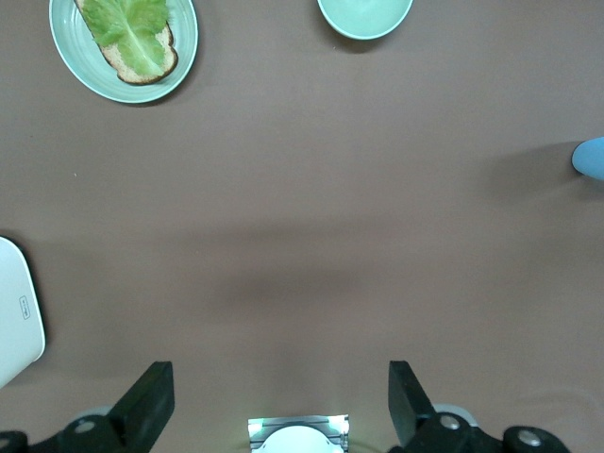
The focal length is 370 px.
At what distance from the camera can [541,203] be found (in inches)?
24.60

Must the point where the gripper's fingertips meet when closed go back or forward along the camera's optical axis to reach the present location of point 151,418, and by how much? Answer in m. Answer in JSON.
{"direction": "back", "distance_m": 0.035}

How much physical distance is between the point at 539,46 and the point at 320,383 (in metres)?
0.677

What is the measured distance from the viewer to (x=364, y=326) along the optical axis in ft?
2.181

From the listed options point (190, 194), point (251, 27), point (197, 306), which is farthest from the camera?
point (197, 306)

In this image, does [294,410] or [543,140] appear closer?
[543,140]

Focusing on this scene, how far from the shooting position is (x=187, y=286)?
628 millimetres

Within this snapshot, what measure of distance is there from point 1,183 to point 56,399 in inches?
15.71

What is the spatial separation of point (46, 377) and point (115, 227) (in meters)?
0.318

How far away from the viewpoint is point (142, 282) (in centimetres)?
62.2

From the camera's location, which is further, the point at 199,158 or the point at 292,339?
the point at 292,339

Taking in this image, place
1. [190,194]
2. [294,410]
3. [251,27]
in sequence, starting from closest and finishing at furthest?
[251,27] < [190,194] < [294,410]

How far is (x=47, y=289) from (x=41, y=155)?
22.5 centimetres

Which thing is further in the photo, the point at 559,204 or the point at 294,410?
the point at 294,410

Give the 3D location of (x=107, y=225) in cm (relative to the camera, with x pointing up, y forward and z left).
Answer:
(0.9, 59.4, 32.4)

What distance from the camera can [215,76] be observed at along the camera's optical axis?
548 millimetres

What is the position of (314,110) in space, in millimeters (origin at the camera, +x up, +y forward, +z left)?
(186, 568, -15)

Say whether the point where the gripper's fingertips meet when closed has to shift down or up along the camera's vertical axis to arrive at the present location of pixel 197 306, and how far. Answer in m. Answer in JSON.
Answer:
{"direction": "down", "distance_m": 0.070}

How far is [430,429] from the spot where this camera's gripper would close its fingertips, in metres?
0.078

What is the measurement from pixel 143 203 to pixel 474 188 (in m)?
0.546

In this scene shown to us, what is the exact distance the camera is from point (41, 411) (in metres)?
0.674

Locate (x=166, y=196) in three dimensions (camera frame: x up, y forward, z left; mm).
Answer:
(55, 589, 223)

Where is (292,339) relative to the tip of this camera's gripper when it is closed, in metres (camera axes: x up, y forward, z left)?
(-0.135, 0.499, 0.013)

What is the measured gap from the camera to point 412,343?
679mm

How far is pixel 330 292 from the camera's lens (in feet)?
2.113

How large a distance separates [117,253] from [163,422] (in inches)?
20.95

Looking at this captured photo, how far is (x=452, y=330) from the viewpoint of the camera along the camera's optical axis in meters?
0.677
